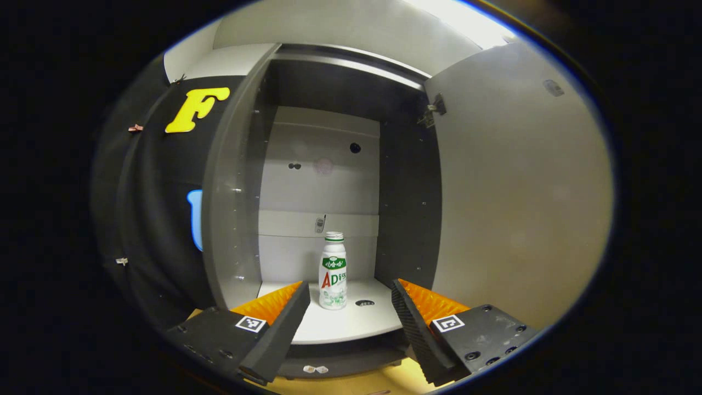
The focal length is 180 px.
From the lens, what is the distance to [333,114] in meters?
0.519

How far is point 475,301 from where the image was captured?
0.173 metres

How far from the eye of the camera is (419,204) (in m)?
0.358

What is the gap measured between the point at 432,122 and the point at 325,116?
13.64 inches

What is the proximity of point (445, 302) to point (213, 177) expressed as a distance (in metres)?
0.260

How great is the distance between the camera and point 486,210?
19.5 centimetres

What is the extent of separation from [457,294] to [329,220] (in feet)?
1.256

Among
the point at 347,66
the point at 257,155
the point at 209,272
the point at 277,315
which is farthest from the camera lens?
the point at 257,155

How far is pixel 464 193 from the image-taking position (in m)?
0.239

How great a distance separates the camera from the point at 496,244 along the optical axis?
0.559 ft

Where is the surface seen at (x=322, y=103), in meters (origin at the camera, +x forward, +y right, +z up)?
(0.456, -0.083, 0.331)

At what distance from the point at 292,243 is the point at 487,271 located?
45.5 cm

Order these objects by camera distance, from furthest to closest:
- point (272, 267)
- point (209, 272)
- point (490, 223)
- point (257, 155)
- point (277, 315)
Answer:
point (272, 267)
point (257, 155)
point (490, 223)
point (209, 272)
point (277, 315)

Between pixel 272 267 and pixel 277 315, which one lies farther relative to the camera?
pixel 272 267

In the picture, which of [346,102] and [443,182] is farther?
[346,102]

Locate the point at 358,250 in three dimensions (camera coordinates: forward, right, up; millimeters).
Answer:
(518, 29, -176)

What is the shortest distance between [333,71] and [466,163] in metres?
0.330

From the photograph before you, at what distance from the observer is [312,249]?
47.2 cm

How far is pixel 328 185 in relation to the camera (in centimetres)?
50.0

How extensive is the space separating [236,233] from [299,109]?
466mm

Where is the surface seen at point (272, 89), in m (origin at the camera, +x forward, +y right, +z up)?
(0.309, -0.182, 0.297)

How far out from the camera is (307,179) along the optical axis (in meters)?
0.482

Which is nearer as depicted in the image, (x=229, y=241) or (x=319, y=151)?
(x=229, y=241)
